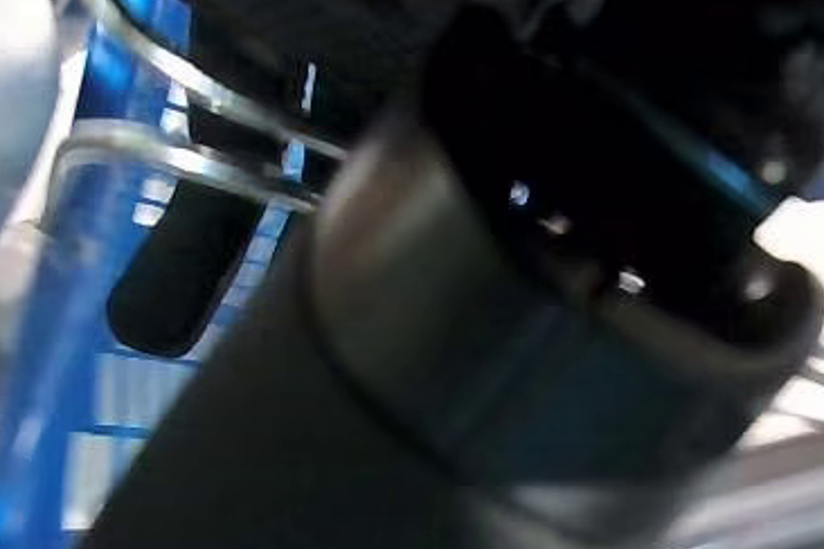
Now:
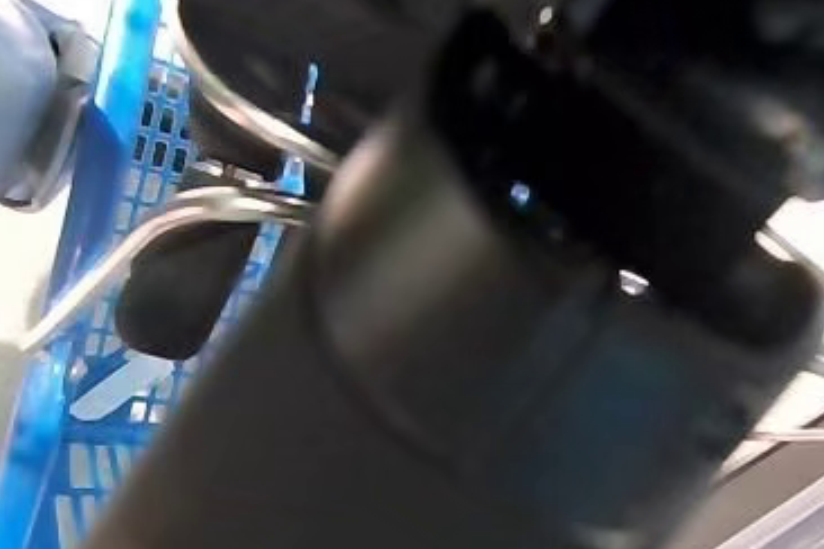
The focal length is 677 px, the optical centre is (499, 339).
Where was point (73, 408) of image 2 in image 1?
hidden
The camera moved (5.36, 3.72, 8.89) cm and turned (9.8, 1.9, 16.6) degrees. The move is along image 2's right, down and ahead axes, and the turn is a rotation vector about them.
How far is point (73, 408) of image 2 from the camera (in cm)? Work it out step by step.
In image 1: hidden, so can't triangulate
Depth ≈ 19.7 cm
